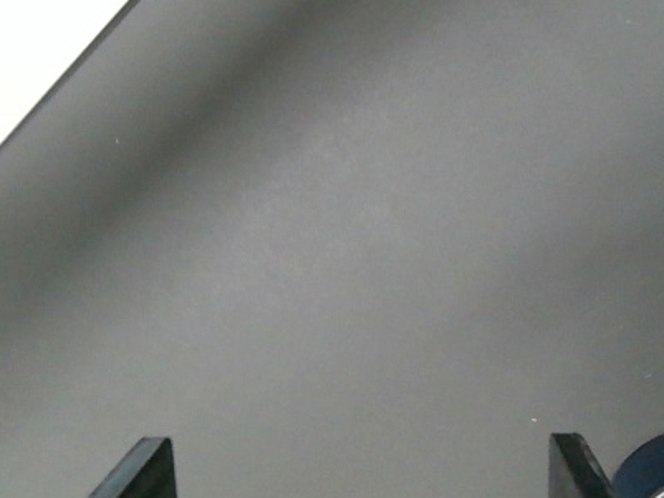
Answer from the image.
[request] Where along the depth axis is the surface at (605,464), counting from the camera?
[reply] 568 mm
[request] The surface at (371,202): less than 800 mm from camera?
[reply] Yep
[request] Tell me the distance from the camera to the surface at (141,255).
[reply] 629 mm
[request] Camera distance of the surface at (456,399)?
[reply] 588 mm
[request] Estimate the camera's range to the surface at (497,17).
[reply] 529 mm
